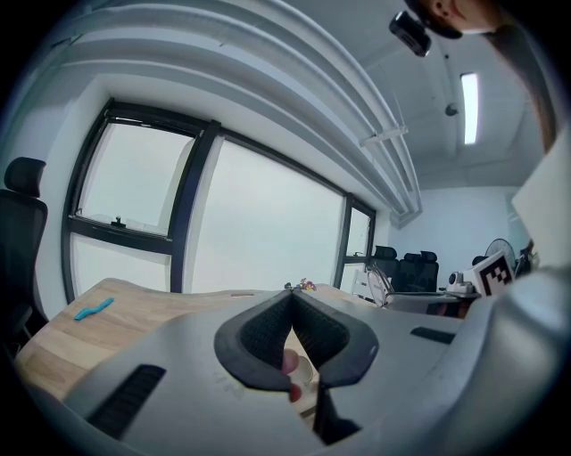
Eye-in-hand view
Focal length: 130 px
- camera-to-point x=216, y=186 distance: 88.8 cm
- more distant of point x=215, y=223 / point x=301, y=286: point x=215, y=223
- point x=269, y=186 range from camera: 112.1 cm
